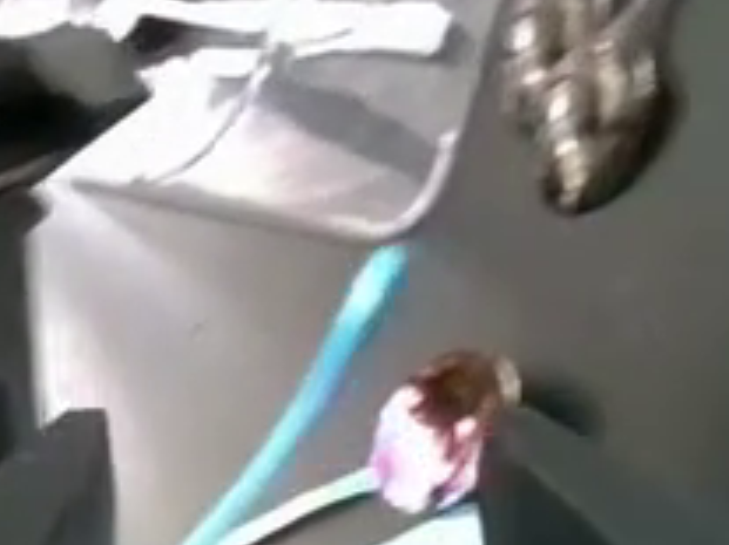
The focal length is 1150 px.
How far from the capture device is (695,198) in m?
0.334

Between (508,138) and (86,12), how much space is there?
0.240 m

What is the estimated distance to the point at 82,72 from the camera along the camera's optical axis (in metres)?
0.191

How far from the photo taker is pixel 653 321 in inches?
13.04

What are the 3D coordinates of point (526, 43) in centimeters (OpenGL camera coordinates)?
(4.9, 7.1, -37.2)

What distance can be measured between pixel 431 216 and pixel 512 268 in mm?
37

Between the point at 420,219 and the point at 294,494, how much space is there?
0.101 metres

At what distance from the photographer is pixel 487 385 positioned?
325 mm

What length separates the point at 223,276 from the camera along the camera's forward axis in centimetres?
43.6

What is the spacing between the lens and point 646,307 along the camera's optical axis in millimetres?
334

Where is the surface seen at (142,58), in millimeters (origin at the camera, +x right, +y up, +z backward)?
(-97, 93, -492)

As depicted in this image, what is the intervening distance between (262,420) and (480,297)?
93 millimetres

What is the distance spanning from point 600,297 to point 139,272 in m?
0.202

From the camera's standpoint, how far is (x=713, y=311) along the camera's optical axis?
0.322m

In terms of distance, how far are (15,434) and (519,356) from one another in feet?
0.726

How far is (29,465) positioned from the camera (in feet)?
0.287

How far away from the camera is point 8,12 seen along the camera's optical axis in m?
0.567

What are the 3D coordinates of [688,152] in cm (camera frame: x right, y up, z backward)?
(8.8, 3.3, -33.9)
